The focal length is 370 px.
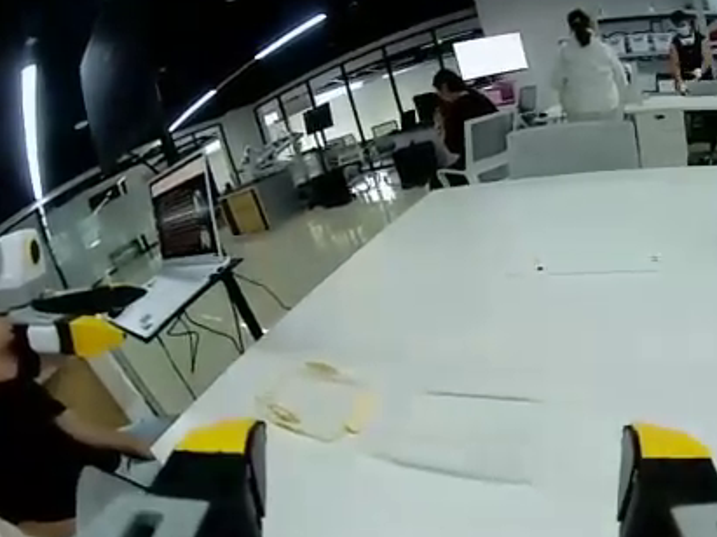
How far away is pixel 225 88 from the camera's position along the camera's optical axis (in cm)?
505.8

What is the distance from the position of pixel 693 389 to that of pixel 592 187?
0.741 m

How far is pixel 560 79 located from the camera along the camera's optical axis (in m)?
1.803

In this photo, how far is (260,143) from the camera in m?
5.548

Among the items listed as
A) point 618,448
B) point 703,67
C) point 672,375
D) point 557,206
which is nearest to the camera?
point 618,448

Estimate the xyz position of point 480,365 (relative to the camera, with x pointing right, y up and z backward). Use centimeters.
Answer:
(15.2, -12.7, -44.2)

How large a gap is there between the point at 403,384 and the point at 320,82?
549.8 centimetres

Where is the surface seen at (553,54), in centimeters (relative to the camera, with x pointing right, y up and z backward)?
(215.5, 251.8, -329.6)

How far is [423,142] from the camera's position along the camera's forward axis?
13.376 ft

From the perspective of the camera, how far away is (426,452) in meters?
0.356

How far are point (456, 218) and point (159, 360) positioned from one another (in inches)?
109.94

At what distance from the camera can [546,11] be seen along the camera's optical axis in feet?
10.149

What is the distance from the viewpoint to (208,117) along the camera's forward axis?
533.3 cm

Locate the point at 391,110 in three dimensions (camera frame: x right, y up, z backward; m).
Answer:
(0.413, 2.287, -4.987)

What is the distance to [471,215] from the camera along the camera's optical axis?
0.938 metres

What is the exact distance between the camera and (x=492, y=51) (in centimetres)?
231.0

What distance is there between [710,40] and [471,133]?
3464 millimetres

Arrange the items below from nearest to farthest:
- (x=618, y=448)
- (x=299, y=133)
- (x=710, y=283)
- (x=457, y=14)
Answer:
(x=618, y=448), (x=710, y=283), (x=457, y=14), (x=299, y=133)

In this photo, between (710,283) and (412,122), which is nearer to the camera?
(710,283)

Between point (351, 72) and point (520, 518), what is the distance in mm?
5610

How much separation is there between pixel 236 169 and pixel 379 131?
2.307 meters

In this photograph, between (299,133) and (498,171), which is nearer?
(498,171)

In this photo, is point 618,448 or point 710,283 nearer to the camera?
point 618,448
